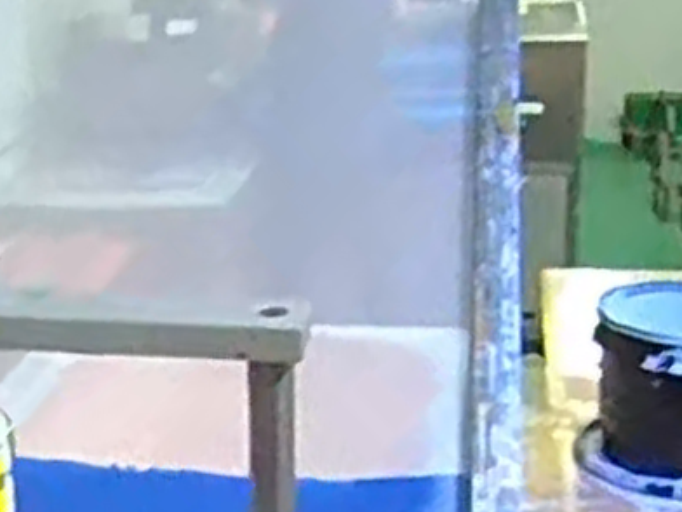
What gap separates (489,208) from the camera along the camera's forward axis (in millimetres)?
1306

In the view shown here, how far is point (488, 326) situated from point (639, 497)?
1.017 feet

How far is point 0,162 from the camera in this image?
2.828 metres

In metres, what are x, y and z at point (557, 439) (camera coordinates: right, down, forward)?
(0.268, 0.228, 1.534)

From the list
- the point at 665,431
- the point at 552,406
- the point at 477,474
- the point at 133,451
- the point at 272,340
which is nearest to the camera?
the point at 272,340

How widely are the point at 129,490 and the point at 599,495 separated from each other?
0.563 metres

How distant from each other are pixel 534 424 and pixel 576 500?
0.616 ft

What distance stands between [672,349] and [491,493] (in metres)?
0.336

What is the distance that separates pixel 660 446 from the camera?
1478 millimetres

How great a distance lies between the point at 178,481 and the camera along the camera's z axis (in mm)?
1156

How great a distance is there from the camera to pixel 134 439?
51.38 inches

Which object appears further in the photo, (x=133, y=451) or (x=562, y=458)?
(x=562, y=458)

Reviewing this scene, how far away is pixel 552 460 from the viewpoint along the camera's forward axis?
4.836 ft

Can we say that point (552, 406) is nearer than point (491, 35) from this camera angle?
No

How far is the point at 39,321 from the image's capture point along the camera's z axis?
19.68 inches

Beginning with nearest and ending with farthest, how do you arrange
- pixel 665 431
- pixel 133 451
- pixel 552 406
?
1. pixel 133 451
2. pixel 665 431
3. pixel 552 406

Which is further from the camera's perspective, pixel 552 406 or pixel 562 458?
pixel 552 406

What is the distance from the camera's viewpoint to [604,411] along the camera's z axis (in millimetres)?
1507

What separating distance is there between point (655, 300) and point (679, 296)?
0.143 feet

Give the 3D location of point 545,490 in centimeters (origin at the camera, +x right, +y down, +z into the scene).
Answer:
(23.4, 26.9, 141.9)

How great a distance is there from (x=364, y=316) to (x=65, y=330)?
7.975 ft

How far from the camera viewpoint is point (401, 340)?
1830mm

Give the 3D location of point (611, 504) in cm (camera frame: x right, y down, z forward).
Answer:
(30.2, 27.8, 139.0)
